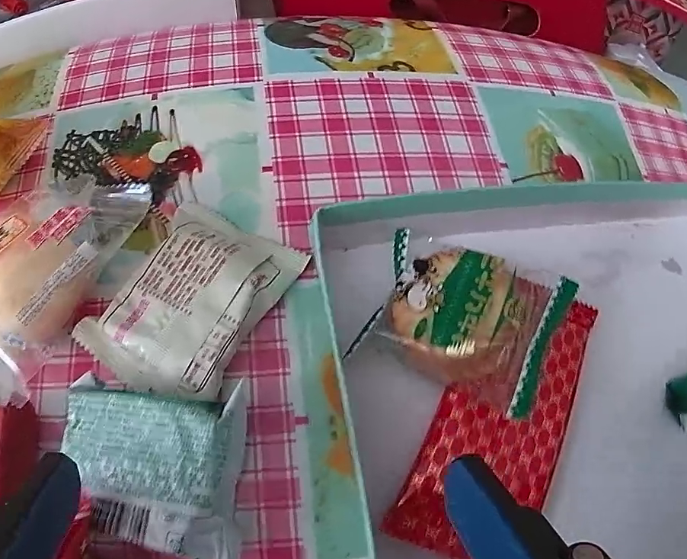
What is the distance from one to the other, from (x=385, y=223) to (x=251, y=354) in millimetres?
79

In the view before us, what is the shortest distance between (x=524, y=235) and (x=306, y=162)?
0.11m

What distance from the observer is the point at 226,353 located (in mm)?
168

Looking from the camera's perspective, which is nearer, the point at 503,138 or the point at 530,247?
the point at 530,247

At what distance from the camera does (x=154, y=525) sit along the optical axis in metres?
0.12

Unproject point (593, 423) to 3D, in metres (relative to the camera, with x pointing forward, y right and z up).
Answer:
(0.179, 0.113, -0.059)

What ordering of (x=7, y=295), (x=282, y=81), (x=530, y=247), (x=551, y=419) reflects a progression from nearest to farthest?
(x=7, y=295)
(x=551, y=419)
(x=530, y=247)
(x=282, y=81)

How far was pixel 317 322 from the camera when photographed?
0.634 feet

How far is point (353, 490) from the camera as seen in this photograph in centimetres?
16.2

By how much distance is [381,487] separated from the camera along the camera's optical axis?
0.16m

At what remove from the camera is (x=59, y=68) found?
0.24 meters

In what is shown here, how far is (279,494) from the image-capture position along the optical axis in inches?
6.22

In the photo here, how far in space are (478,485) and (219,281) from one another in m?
0.12

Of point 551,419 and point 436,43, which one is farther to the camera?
point 436,43

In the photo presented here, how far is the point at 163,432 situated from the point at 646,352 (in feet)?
0.73

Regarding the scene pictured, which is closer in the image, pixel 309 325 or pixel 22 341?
pixel 22 341

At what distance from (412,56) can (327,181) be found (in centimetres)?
11.4

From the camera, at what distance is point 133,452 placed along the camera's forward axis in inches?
5.25

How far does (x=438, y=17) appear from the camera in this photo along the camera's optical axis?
1.200 ft

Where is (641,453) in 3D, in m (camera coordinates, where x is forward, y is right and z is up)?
(0.174, 0.142, -0.073)

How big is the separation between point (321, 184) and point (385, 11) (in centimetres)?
22.9

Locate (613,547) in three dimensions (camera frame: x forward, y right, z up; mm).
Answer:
(153, 123, -107)

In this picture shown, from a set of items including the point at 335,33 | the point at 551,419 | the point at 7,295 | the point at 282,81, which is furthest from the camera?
the point at 335,33
